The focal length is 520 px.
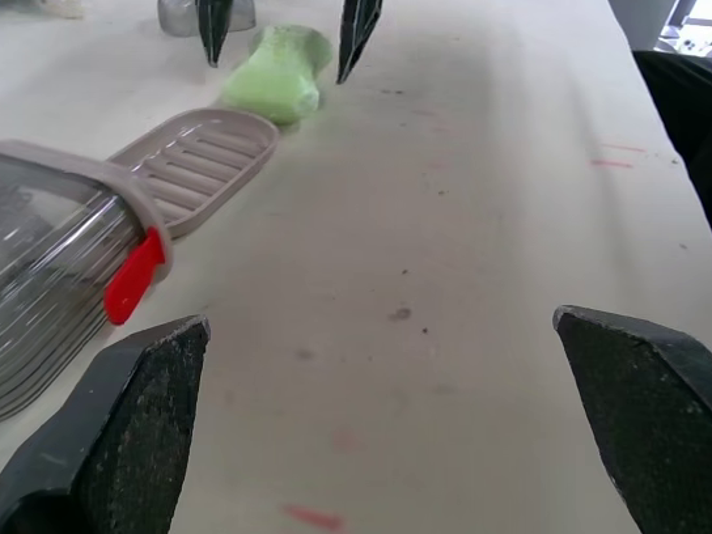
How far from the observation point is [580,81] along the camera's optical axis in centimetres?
35.4

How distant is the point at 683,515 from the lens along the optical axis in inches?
2.67

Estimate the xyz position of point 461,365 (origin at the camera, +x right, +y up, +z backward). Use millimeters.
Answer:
(36, -34, -175)

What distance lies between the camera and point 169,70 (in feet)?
1.115

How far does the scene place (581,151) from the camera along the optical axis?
0.286 meters

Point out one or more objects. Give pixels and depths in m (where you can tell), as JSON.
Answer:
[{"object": "case", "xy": [73, 225], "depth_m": 0.165}, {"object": "soap", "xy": [279, 71], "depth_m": 0.291}, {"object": "small grey cap", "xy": [183, 8]}]

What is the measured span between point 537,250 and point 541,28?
0.291 m

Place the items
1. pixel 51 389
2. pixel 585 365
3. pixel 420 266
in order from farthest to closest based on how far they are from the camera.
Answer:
pixel 420 266
pixel 51 389
pixel 585 365

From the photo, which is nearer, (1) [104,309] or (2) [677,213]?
(1) [104,309]

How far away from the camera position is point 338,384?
167mm

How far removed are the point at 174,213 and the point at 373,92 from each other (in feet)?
0.523

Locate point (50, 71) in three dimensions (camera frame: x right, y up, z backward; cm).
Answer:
(-20.2, 13.0, -33.5)

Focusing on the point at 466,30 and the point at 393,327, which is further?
the point at 466,30

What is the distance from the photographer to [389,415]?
0.159m

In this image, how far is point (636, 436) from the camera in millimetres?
77

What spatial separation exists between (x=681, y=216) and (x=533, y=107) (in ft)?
0.377

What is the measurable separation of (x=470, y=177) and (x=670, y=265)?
0.315 feet

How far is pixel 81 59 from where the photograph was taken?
0.351 m
